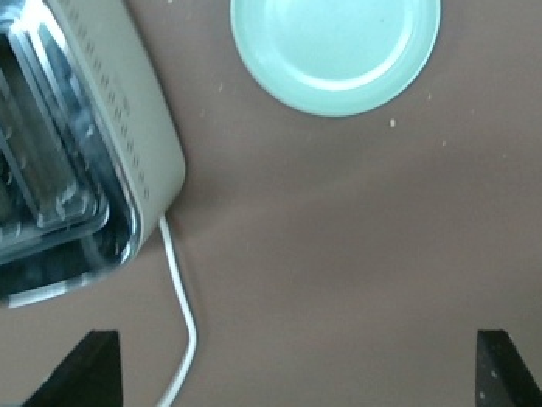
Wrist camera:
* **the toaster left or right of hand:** left
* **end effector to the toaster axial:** 268 mm
